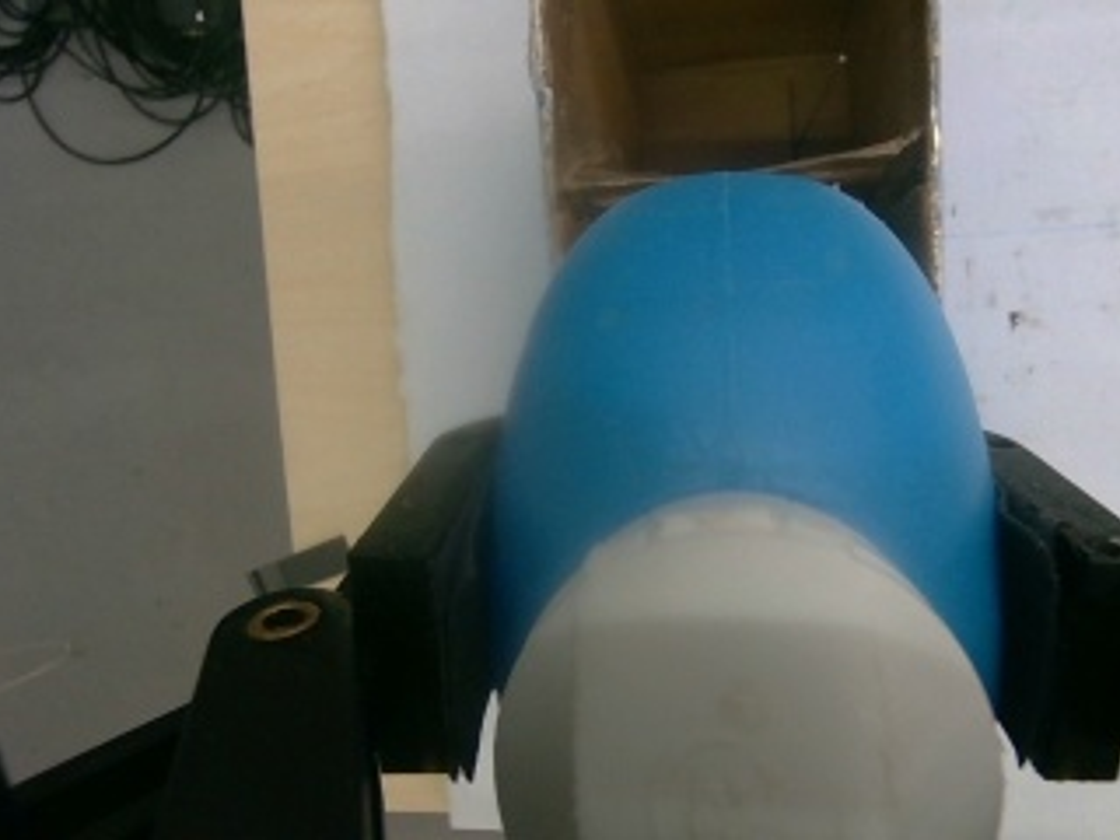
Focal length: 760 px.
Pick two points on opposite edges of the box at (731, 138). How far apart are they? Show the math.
Physical size ~ 10.5 cm
Edge pixels: (544, 138), (932, 138)
Size in the image = 932 - 544 = 388 px
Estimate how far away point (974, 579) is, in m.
0.08
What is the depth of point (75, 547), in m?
1.19
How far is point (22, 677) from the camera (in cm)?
122.1
